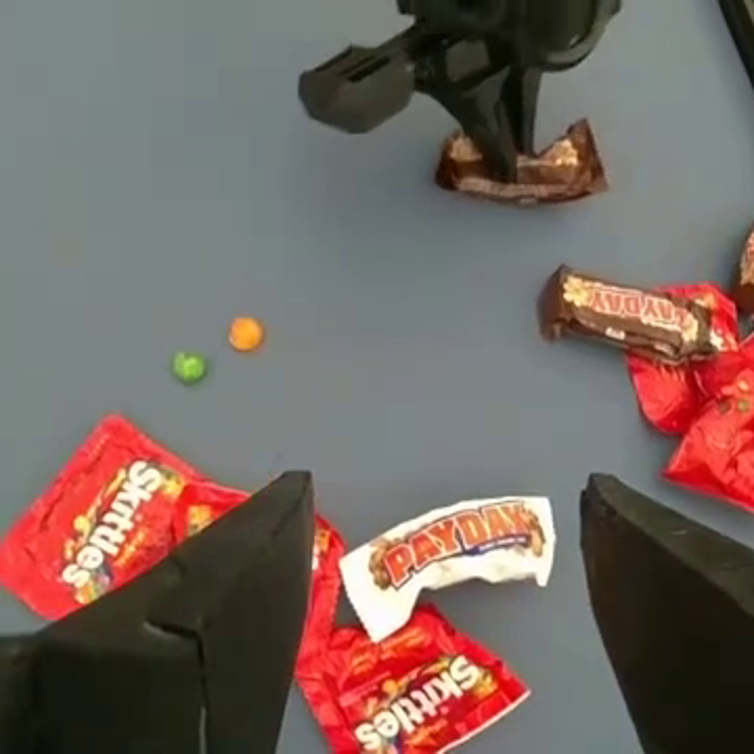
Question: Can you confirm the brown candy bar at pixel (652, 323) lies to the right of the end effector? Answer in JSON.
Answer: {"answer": true}

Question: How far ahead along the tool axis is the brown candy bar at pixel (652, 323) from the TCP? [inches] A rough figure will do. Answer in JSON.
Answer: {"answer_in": 10}

